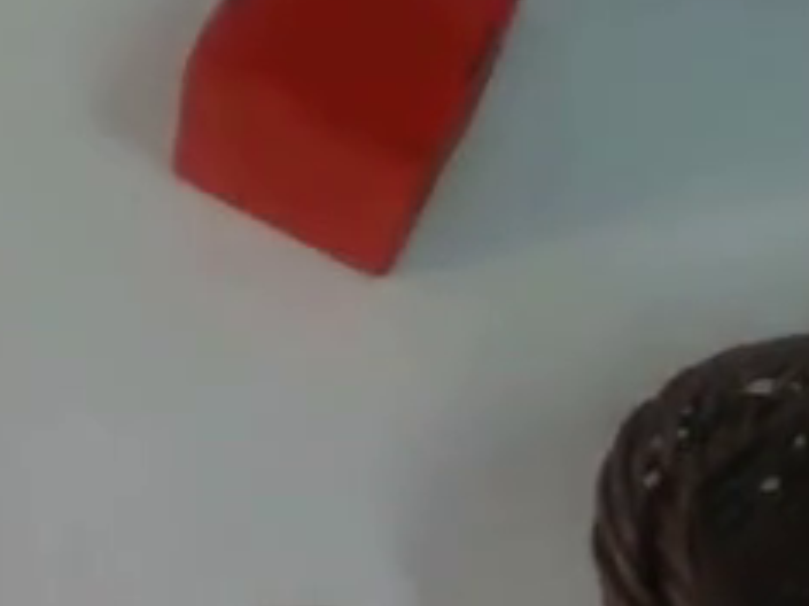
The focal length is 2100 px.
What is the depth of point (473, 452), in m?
0.414
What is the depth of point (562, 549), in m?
0.408
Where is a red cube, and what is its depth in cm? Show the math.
Location: (339, 77)
Edge pixels: (216, 15), (459, 136)
Span in pixels = √((459 − 216)² + (136 − 15)²) = 271 px
Actual span ≈ 5.1 cm
Distance = focal length × actual span ÷ span in pixels = 2100 × 5.1 ÷ 271 = 39.5 cm
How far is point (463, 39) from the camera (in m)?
0.401
